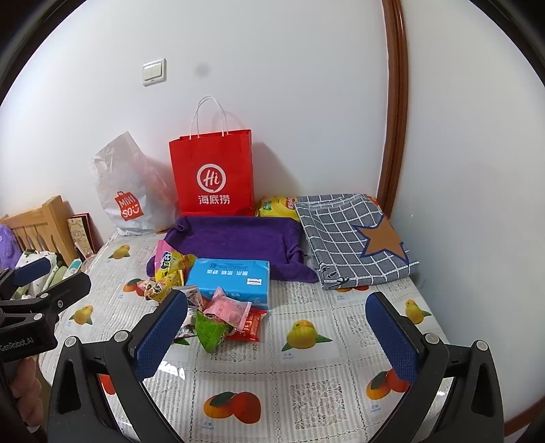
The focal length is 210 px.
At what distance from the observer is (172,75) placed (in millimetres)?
464

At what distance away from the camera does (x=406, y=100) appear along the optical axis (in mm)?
485

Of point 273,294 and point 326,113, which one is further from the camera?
point 326,113

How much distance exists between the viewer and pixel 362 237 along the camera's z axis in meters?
0.537

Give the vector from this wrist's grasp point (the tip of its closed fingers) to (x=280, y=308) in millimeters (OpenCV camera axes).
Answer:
(7, 109, 253)

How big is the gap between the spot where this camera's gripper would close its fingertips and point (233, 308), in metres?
0.228

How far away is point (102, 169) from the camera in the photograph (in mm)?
409

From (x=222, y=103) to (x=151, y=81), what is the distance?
275 mm

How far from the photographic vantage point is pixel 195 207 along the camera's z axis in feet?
1.946

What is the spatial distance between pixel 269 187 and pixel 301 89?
13.61 inches

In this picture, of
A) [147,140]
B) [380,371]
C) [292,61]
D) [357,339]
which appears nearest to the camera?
[380,371]

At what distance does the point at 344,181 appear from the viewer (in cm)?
70.0

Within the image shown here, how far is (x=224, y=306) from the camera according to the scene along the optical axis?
12.61 inches

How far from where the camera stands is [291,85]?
52.3 cm

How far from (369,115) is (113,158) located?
2.570 ft

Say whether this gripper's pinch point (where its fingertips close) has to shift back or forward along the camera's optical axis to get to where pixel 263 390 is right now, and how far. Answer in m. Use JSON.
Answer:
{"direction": "forward", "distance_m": 0.116}

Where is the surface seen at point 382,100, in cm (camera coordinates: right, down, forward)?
(36.0, -44.6, 54.4)

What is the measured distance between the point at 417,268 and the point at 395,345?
0.477 m

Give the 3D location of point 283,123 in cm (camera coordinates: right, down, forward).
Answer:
(2.1, -33.4, 58.8)

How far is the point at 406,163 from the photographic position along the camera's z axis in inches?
22.63

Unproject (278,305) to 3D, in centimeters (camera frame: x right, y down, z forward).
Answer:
(0.2, 14.1, 38.8)

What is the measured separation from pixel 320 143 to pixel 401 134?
285mm

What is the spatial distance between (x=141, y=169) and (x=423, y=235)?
0.842m

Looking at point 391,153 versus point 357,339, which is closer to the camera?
point 357,339

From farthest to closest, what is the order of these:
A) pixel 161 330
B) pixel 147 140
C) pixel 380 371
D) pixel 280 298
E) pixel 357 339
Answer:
pixel 147 140 > pixel 280 298 > pixel 357 339 > pixel 380 371 > pixel 161 330

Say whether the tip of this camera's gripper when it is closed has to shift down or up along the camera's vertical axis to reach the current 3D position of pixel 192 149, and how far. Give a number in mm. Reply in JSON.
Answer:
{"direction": "up", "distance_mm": 257}

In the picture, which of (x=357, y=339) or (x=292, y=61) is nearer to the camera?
(x=357, y=339)
